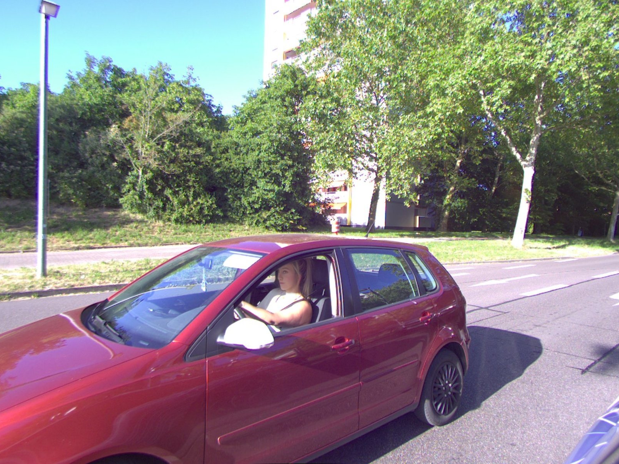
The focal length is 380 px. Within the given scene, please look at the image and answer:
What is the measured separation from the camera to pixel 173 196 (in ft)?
65.5

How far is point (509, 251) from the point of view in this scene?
19829mm

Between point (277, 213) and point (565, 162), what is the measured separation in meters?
36.1

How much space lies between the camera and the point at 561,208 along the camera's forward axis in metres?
51.3

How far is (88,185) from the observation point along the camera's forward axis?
18.6m

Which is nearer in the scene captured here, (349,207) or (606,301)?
(606,301)

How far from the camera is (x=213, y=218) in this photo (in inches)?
827

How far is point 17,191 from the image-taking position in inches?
684

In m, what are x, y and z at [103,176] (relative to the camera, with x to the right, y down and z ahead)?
(-10.31, -2.68, 19.04)

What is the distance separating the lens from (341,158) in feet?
69.9

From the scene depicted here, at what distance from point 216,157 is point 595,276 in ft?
59.9

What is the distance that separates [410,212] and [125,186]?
37.5m

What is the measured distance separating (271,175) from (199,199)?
4623 millimetres

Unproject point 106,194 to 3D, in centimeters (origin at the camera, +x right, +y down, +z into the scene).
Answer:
(-1027, -183, 1918)

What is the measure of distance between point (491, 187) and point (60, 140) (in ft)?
147

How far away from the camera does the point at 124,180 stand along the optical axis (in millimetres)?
19188

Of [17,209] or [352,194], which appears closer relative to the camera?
[17,209]

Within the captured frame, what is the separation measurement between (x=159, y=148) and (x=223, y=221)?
4.93 meters

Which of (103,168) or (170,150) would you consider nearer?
(103,168)

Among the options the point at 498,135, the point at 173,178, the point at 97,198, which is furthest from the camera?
the point at 498,135

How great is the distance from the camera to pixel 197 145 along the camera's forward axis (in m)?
23.4

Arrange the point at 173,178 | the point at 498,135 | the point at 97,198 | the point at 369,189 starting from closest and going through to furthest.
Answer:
the point at 97,198 → the point at 173,178 → the point at 498,135 → the point at 369,189

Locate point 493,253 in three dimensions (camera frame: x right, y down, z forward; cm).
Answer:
(901, 99, 1899)
